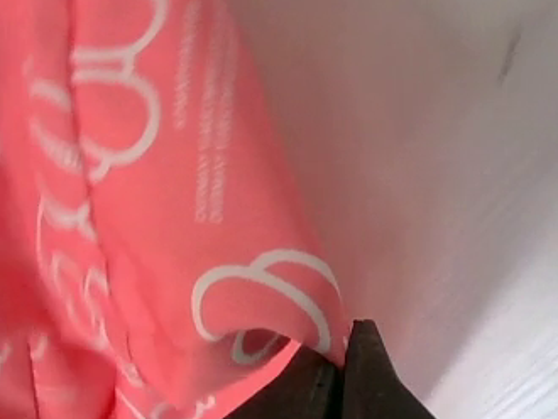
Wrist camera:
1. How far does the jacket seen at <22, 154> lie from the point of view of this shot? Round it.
Approximately 21 cm.
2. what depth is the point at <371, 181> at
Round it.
About 19 cm.
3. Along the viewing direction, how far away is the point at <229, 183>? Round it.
The depth is 16 cm.
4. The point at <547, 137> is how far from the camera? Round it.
I'd say 17 cm.
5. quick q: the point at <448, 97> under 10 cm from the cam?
No.
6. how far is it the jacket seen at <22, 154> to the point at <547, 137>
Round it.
They're about 15 cm apart.
